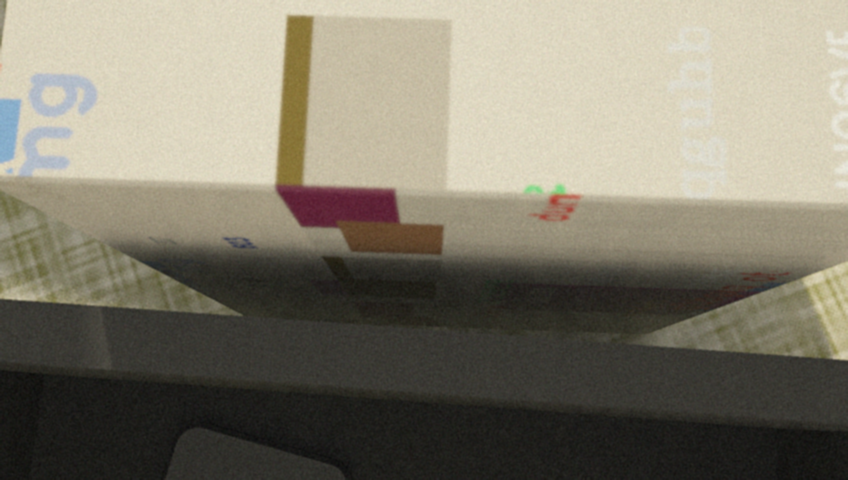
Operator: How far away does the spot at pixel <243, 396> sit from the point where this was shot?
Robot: It's about 13.3 in away.
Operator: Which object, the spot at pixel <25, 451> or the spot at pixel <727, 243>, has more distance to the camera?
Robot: My answer is the spot at pixel <25, 451>.
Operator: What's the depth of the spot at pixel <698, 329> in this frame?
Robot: Its depth is about 13.6 in.
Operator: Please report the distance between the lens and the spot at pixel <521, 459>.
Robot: Estimated at 13.1 in.
